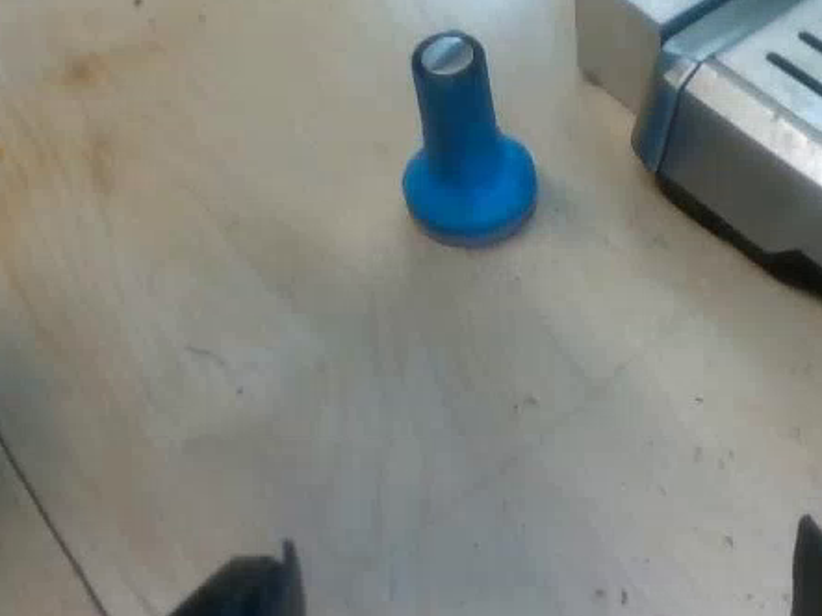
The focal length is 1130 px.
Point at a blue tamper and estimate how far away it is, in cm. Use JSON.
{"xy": [466, 149], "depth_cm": 39.8}
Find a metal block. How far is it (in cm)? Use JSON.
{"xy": [674, 6], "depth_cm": 42.0}
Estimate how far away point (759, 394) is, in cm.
37.9
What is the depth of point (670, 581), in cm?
34.2
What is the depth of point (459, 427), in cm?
38.1
